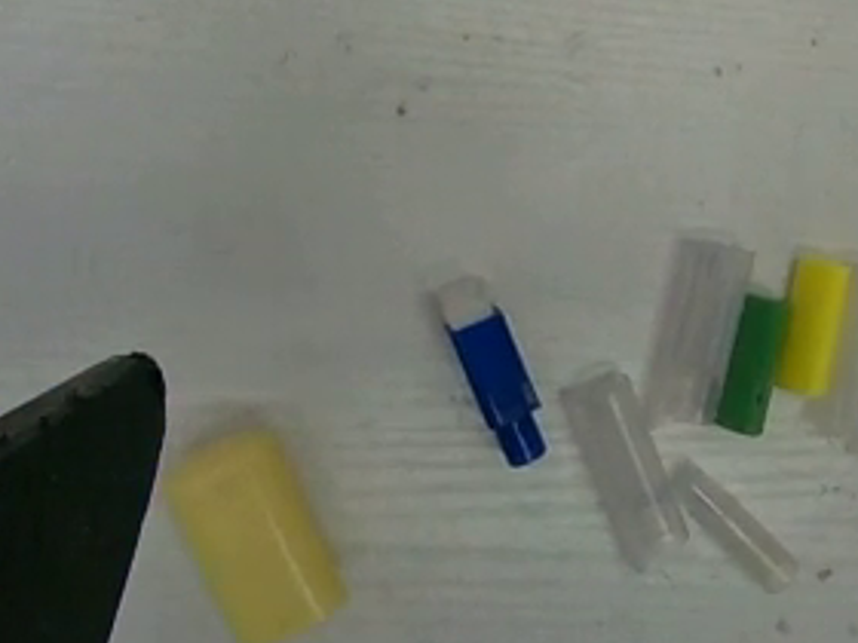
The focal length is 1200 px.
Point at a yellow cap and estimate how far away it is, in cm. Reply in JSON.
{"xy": [234, 491], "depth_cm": 23.1}
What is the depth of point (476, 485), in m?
0.259
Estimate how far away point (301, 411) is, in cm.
25.0
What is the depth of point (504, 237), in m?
0.258
